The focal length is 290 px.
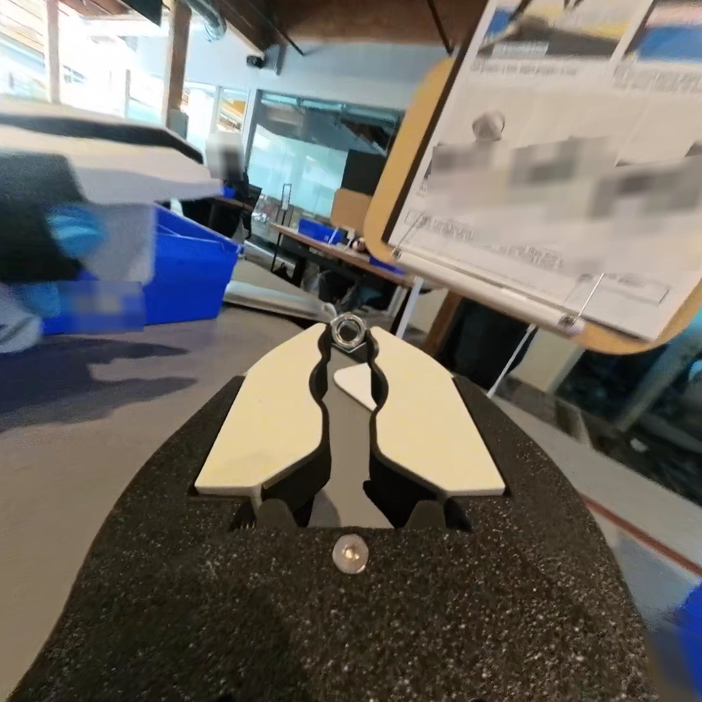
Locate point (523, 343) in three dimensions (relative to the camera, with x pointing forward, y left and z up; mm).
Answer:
(1018, -594, 27)

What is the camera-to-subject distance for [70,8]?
14.516 feet

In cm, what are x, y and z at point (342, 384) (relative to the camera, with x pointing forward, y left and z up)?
(34.5, 1.0, -4.0)

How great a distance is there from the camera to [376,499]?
21.5cm

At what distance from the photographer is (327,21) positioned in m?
3.989

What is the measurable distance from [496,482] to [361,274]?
6.264ft

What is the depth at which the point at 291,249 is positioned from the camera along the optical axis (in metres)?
2.188

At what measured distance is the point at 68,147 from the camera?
4.09 inches

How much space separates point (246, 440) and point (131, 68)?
23.302ft

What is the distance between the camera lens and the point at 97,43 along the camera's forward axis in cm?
462.1

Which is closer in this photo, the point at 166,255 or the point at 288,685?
the point at 288,685

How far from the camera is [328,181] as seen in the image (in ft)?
14.905

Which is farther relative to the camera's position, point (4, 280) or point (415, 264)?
point (415, 264)

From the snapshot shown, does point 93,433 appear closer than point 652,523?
Yes

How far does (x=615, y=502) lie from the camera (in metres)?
0.322

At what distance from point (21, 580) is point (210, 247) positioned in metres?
0.296

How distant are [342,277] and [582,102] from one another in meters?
2.094
